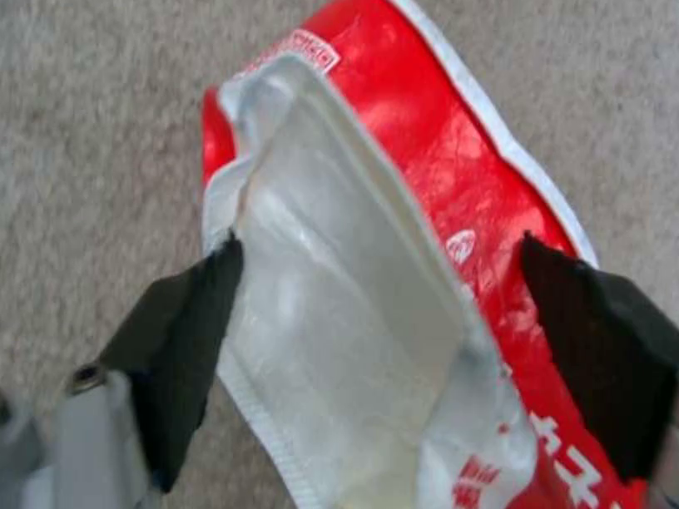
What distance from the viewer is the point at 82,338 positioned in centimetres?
11.5

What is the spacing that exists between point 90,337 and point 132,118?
0.05 m

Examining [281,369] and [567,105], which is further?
[567,105]

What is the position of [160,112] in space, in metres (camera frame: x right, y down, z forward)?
(-0.057, -0.034, 0.132)

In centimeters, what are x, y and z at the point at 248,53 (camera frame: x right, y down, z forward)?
(-3.2, -5.3, 14.4)

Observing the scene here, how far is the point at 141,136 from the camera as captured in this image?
0.425 ft

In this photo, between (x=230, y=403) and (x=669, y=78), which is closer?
(x=230, y=403)

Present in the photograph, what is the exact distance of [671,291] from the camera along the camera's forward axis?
0.18 meters

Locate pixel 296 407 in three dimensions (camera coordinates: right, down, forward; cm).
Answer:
(-1.3, 3.5, 12.2)

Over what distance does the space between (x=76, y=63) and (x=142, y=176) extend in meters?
0.03

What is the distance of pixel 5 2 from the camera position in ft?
0.42

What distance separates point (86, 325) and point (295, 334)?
59 mm

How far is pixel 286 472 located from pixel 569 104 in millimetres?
170

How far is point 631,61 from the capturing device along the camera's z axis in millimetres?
199

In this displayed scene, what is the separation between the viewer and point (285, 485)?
121 millimetres

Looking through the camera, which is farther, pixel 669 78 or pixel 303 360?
pixel 669 78

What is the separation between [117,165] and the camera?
126 mm

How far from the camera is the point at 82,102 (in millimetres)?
127

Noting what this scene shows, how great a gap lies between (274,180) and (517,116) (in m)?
0.11

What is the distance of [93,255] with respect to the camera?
0.12m
